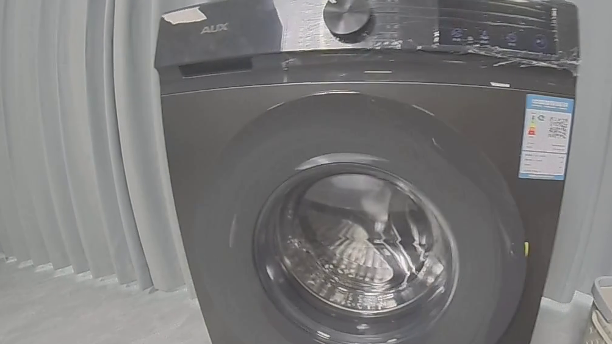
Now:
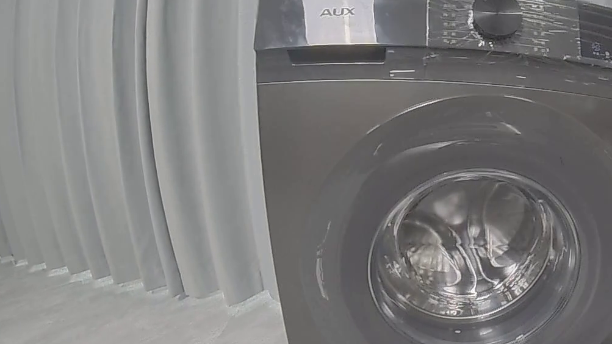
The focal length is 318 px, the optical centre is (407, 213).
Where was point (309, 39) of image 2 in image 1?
[192, 55]
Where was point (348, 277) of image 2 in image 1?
[237, 266]
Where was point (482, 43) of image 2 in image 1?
[334, 41]
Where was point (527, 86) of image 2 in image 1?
[383, 80]
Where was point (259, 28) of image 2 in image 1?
[158, 49]
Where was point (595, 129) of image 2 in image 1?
[464, 118]
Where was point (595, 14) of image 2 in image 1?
out of view
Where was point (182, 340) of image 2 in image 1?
[146, 330]
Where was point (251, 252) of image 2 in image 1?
hidden
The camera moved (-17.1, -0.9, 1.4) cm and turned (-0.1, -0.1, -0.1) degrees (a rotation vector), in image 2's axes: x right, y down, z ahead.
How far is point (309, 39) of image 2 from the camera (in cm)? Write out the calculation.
Same point in image 1: (192, 55)
Lens distortion: too large to triangulate
Estimated depth ≈ 33.3 cm
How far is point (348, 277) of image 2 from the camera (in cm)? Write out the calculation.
Same point in image 1: (237, 266)
Lens distortion: too large to triangulate
Estimated depth ≈ 41.9 cm
